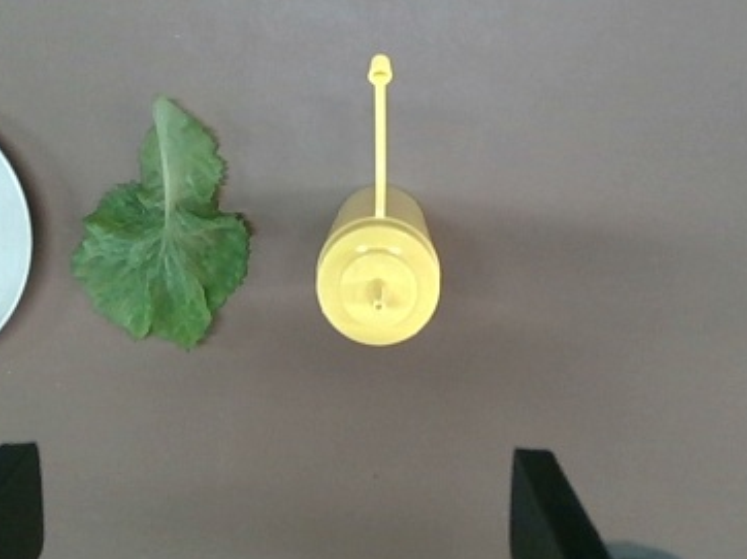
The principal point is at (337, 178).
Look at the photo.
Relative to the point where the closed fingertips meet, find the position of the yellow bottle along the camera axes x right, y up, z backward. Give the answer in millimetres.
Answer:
32, 14, -224
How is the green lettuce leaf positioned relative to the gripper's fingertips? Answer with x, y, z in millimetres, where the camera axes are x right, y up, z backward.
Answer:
-111, 4, -387
